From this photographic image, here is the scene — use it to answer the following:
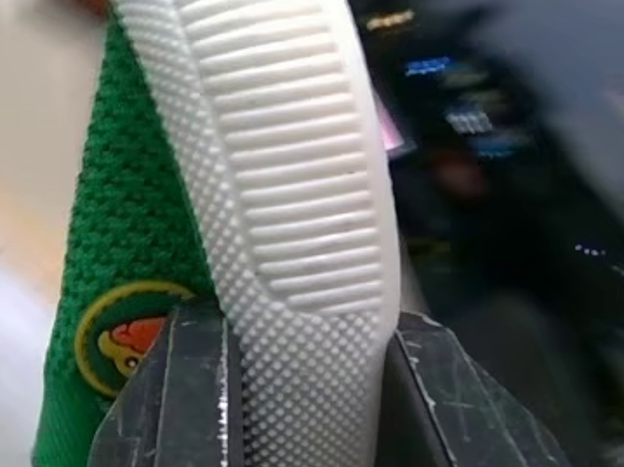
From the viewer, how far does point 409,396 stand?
7.2 cm

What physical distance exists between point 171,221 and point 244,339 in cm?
2.7

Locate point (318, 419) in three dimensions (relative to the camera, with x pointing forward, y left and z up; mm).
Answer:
(80, -1, -22)

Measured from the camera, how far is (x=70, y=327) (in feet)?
0.34

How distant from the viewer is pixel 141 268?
0.318 ft

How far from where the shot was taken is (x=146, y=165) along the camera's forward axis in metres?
0.10

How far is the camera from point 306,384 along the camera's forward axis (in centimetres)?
7.8

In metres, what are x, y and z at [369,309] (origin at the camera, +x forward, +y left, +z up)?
(0.077, -0.006, -0.009)

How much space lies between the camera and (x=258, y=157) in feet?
0.24

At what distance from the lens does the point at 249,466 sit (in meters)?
0.08

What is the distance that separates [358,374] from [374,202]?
2.0 centimetres

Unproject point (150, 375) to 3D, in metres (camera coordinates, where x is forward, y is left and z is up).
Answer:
(0.069, 0.017, -0.015)

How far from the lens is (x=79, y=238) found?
0.10 metres

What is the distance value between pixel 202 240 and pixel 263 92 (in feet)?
0.06

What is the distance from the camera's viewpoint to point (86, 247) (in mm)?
99

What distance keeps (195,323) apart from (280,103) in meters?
0.03
